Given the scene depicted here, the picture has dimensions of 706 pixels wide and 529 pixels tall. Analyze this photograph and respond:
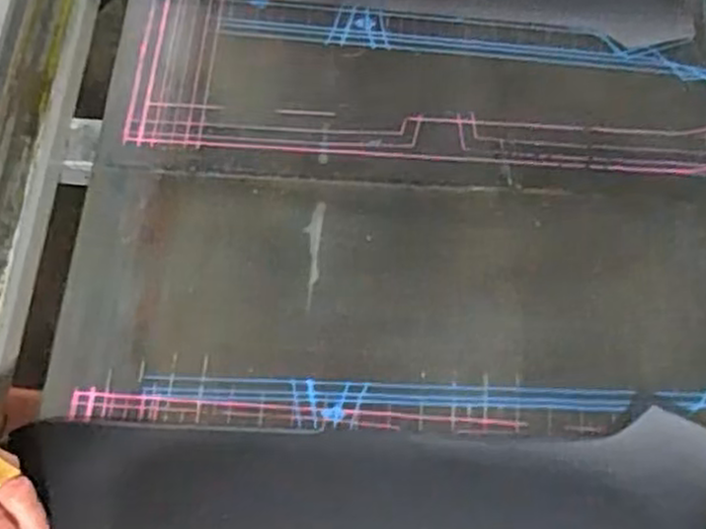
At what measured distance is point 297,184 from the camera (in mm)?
505

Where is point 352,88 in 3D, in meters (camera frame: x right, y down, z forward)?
(0.000, -0.127, 0.528)

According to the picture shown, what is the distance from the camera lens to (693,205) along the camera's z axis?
1.595 feet

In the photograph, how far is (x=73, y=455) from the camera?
447mm

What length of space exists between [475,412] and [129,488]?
217 mm

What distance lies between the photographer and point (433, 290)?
0.476m

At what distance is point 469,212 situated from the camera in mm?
495

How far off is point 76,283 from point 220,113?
0.512 feet

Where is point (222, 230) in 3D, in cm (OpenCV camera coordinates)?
(-8.8, -2.3, 49.9)

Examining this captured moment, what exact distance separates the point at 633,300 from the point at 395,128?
0.200m

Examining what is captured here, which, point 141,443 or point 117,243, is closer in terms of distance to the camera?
point 141,443

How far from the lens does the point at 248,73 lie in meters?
0.537

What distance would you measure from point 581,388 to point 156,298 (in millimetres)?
282

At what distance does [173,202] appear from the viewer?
507 mm

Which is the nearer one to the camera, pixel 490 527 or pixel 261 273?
pixel 490 527

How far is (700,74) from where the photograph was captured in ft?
1.694

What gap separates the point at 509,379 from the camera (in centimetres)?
45.3

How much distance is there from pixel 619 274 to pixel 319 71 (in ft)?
0.839

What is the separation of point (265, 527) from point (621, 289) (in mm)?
271

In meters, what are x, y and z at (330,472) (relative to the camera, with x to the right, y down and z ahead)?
(-0.014, 0.127, 0.439)

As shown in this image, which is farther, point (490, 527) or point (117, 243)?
point (117, 243)
